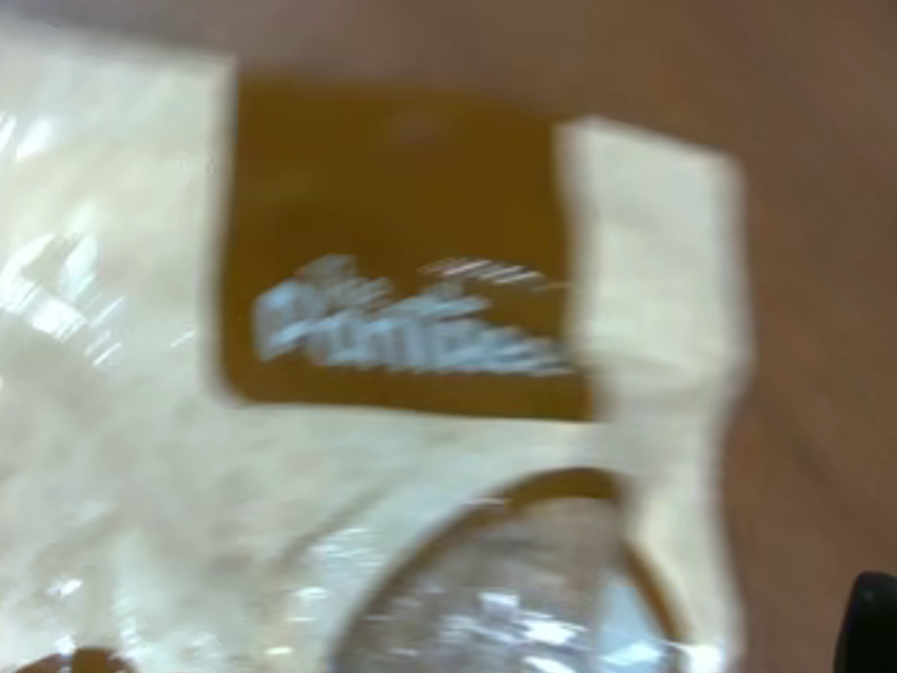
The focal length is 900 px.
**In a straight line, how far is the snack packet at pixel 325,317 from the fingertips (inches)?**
approximately 3.4 inches

